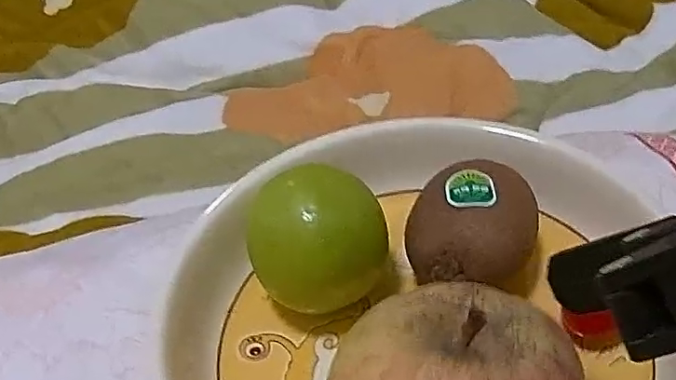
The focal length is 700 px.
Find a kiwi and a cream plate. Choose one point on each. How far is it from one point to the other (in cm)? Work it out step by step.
Kiwi: pixel (476, 222), depth ≈ 24.1 cm
Cream plate: pixel (243, 364), depth ≈ 25.5 cm
Gap in the image plane ≈ 9.8 cm
Depth gap = 25.5 - 24.1 = 1.4 cm
Distance = sqrt(gap in the image plane^2 + depth gap^2) = sqrt(9.8^2 + 1.4^2) = 9.9 cm
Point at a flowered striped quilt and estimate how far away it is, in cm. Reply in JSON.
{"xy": [20, 100], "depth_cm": 71.3}
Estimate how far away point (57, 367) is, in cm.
26.9
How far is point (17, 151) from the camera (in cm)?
67.6
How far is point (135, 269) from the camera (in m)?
0.300
